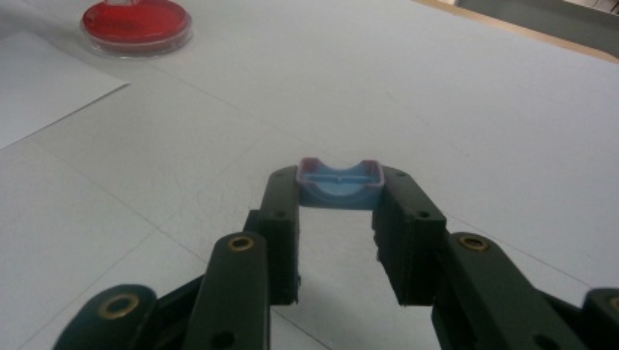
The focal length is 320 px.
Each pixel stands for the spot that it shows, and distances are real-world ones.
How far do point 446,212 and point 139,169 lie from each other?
165 mm

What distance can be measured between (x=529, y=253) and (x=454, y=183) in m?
0.05

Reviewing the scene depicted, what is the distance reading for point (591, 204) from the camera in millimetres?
186

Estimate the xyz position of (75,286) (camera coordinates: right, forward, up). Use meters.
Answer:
(-0.092, 0.124, -0.044)

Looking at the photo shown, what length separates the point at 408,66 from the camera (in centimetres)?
27.3

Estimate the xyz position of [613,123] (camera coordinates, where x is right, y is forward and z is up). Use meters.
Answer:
(0.241, 0.249, 0.041)

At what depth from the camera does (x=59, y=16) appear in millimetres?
260

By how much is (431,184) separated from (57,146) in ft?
0.68

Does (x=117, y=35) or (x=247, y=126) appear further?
(x=117, y=35)

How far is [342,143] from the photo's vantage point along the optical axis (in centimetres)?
19.8

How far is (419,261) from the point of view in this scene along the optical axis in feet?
0.24

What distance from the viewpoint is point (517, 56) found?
31.3 cm

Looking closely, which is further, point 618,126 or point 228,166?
point 618,126

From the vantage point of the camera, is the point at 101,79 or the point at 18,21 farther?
the point at 18,21

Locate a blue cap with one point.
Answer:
(339, 183)

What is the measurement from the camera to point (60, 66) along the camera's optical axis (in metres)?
0.22

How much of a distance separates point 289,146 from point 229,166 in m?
0.04

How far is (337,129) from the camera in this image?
0.679 ft
